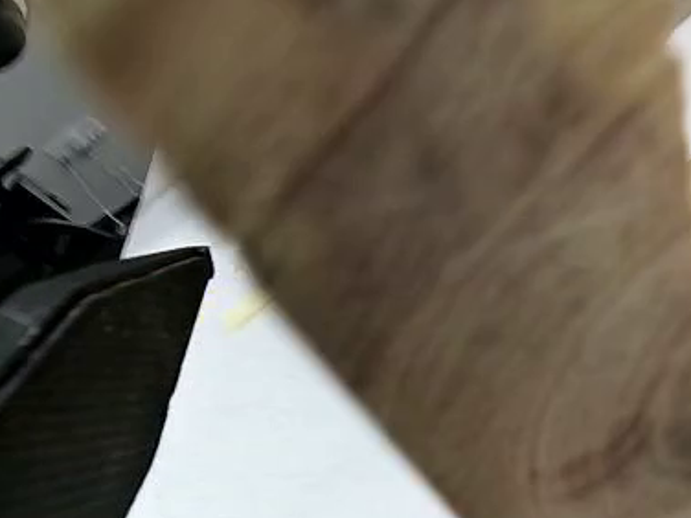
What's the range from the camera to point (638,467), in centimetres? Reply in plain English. Point (638,467) is at a depth of 7.2 cm.
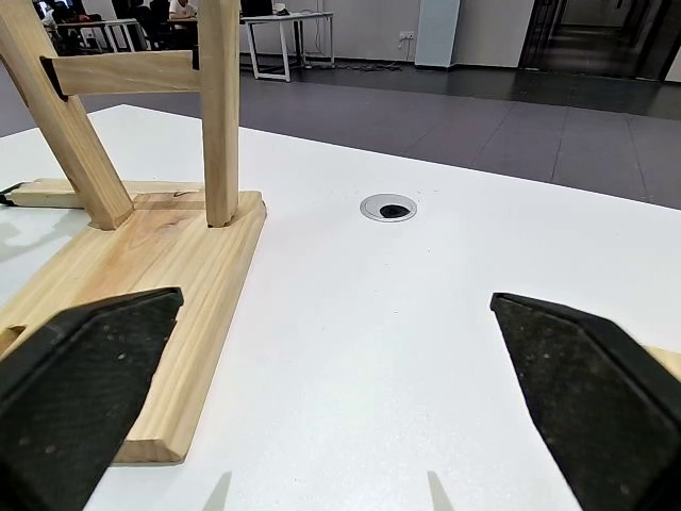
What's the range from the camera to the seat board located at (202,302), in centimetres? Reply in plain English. The seat board located at (202,302) is at a depth of 20.5 cm.
